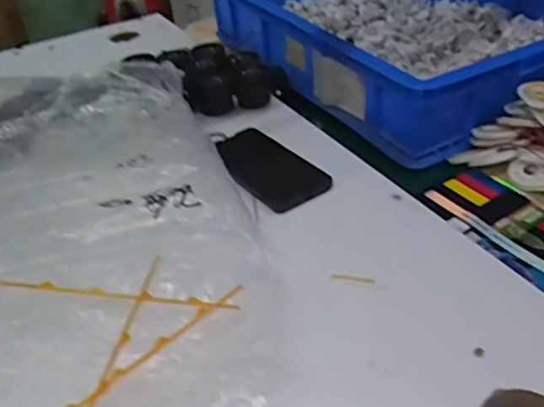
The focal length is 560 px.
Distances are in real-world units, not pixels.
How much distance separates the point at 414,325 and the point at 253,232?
0.17 metres

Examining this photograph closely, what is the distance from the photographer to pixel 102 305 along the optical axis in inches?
16.90

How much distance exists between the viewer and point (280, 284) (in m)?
0.48

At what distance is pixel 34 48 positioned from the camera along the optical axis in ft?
3.65

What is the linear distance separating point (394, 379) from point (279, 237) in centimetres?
18.9

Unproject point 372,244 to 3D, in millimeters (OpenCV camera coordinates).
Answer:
(96, 40, 532)

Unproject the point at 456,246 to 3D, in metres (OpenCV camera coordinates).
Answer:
(0.171, 0.040, 0.516)

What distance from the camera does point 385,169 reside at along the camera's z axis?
0.65 meters

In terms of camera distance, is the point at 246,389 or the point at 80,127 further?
the point at 80,127

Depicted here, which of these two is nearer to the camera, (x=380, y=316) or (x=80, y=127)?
(x=380, y=316)

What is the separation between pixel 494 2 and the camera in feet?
3.19

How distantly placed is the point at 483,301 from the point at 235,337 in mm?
211

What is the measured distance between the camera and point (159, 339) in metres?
0.42

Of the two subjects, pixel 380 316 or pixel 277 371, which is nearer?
pixel 277 371

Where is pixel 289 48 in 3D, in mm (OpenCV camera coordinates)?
(27, -240, 863)

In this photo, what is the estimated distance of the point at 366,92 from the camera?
736mm

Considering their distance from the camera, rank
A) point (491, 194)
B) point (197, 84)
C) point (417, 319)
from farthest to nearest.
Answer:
point (197, 84)
point (491, 194)
point (417, 319)

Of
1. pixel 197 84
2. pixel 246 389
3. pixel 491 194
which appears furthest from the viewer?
pixel 197 84

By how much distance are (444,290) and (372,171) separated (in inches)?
7.75

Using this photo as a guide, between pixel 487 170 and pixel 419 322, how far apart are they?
27.6 cm

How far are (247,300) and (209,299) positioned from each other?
0.03 metres

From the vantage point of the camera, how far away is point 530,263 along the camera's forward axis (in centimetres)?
53.7

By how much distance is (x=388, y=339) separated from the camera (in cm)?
44.1
